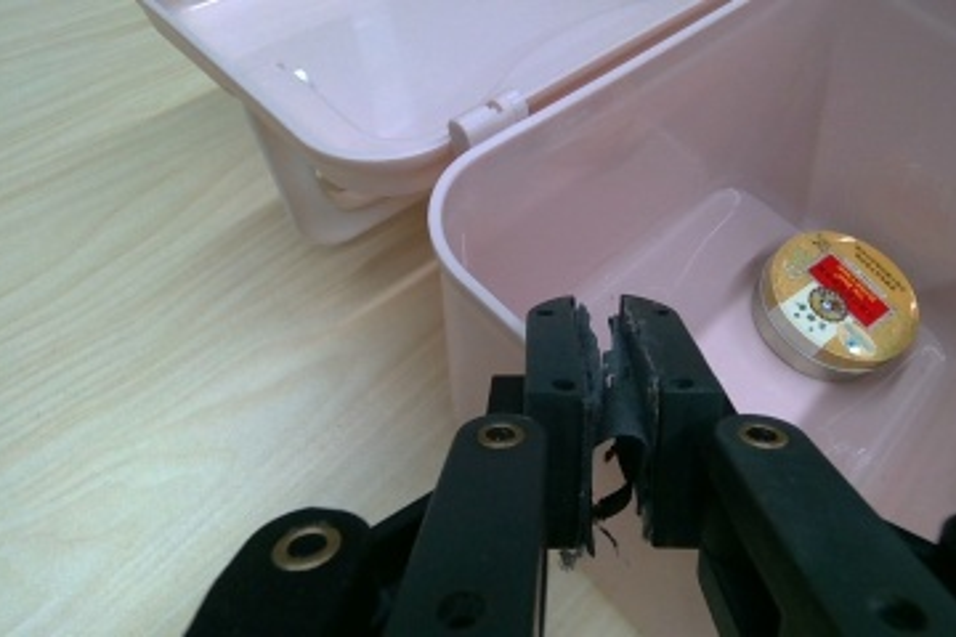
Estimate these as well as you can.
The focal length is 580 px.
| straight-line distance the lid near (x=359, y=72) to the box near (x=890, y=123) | 21 centimetres |
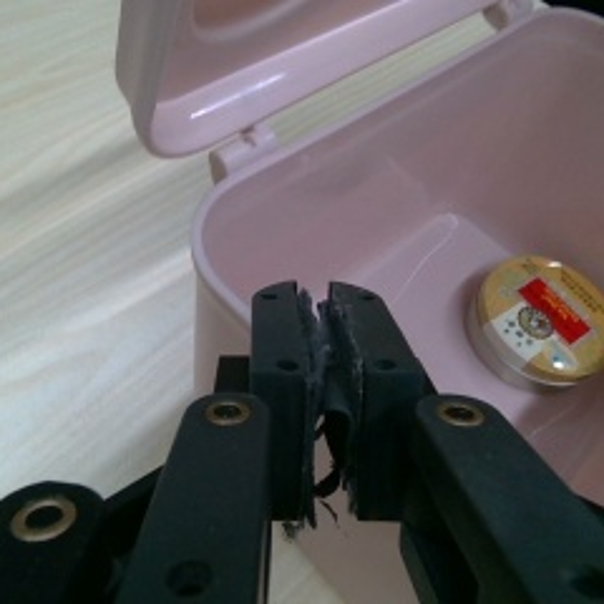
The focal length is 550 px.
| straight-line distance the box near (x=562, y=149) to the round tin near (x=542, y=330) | 9 centimetres |
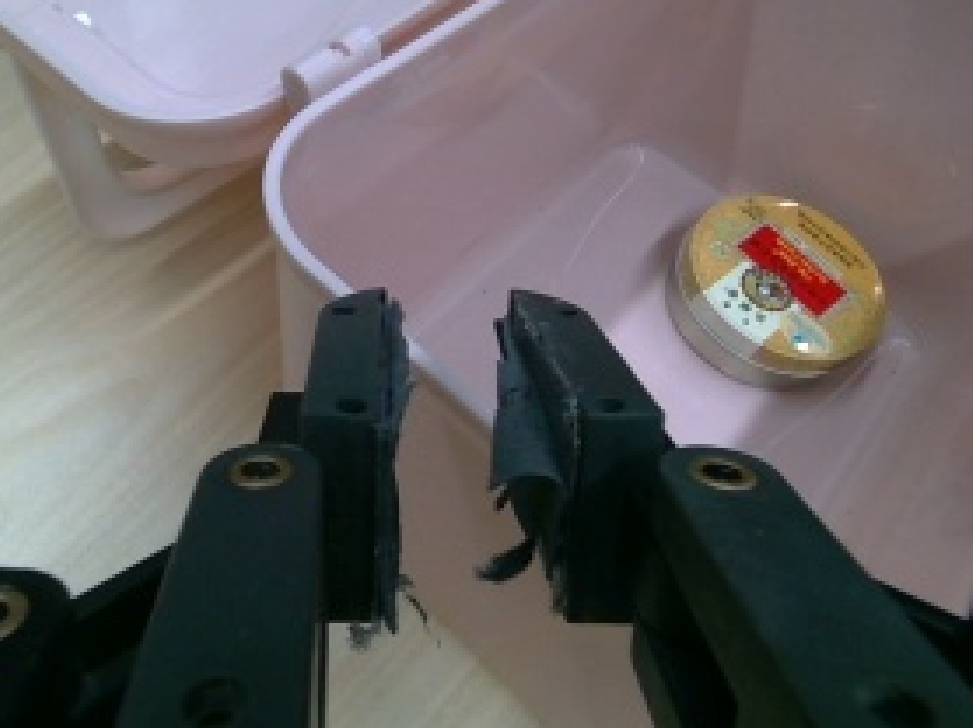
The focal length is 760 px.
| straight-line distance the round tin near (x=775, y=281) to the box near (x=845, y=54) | 8 centimetres |
